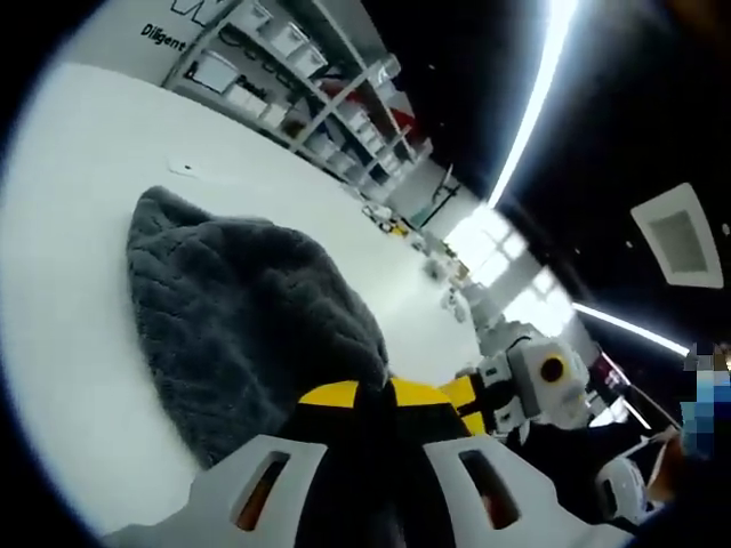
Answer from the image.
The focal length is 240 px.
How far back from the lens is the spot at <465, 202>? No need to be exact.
566 centimeters.

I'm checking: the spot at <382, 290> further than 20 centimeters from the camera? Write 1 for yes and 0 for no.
1

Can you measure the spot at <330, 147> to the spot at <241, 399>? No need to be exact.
318 centimeters.

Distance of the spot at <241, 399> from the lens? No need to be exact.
11 centimeters.

